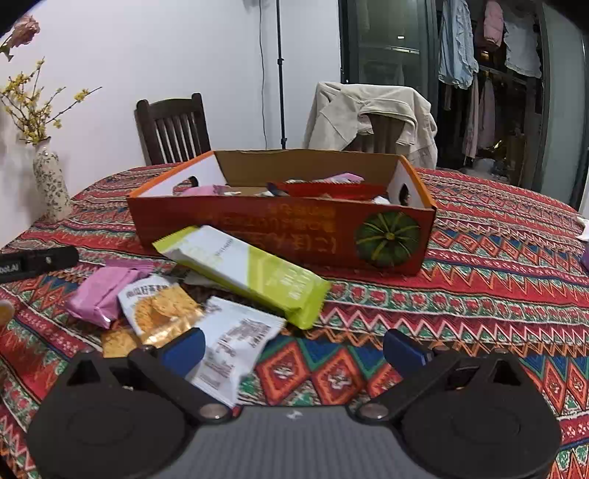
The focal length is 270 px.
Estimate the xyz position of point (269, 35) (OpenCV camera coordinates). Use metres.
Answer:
(-0.167, -1.461, 1.273)

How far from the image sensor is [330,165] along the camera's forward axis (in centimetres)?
41.7

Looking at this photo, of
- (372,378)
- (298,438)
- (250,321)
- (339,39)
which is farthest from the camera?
(339,39)

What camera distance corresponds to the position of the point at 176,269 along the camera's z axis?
0.869ft

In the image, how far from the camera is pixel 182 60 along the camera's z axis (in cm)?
84.2

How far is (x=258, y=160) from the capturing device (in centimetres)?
43.8

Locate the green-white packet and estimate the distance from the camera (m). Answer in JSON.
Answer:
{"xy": [250, 273], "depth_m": 0.213}

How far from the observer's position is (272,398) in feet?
0.50

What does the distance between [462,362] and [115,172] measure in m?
0.96

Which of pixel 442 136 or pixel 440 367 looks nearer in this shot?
pixel 440 367

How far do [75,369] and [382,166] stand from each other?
0.44 metres

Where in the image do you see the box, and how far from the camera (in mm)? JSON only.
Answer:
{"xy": [280, 228], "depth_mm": 246}

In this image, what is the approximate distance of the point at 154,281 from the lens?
0.710 feet

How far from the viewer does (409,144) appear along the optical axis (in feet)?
3.18

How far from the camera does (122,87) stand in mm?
622

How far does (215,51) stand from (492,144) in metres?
3.22

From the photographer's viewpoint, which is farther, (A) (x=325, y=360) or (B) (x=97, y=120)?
(B) (x=97, y=120)

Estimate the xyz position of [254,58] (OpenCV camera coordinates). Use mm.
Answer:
(-255, -1288, 1327)

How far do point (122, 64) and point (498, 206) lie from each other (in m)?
1.12
